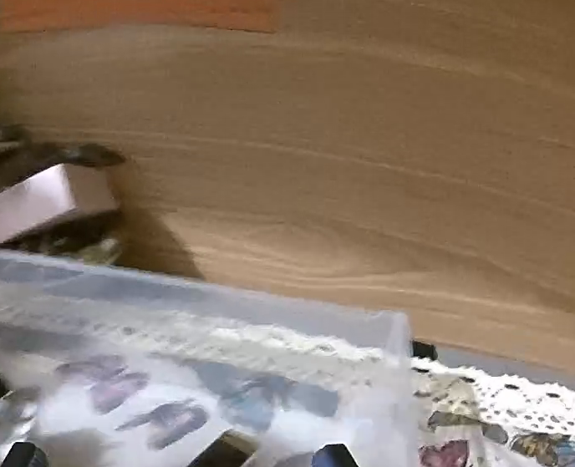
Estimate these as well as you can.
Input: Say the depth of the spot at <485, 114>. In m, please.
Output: About 0.320 m.
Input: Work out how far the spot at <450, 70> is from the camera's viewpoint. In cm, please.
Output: The spot at <450, 70> sits about 31.4 cm away.
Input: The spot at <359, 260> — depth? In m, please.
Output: 0.377 m or so.
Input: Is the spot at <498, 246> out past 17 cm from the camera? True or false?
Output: True
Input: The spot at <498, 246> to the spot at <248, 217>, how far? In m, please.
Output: About 0.184 m.
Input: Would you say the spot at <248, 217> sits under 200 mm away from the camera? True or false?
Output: False
